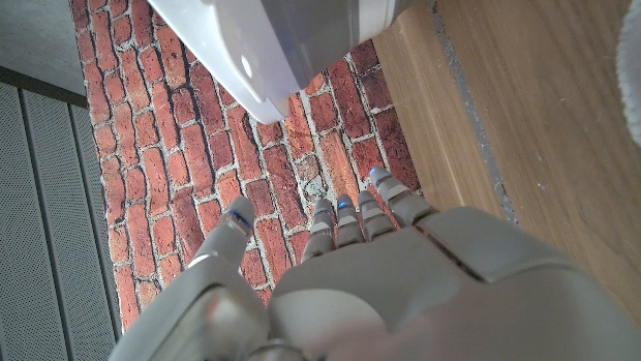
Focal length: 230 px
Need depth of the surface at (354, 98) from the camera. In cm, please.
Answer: 55 centimetres.
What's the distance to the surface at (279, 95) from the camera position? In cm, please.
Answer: 18 centimetres.
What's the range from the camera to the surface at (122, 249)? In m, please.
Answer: 0.58 metres.
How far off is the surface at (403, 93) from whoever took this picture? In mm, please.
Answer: 446 millimetres.
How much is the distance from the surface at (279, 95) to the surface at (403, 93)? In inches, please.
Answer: 13 inches.
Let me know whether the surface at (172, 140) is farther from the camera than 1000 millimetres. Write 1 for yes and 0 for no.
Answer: 0
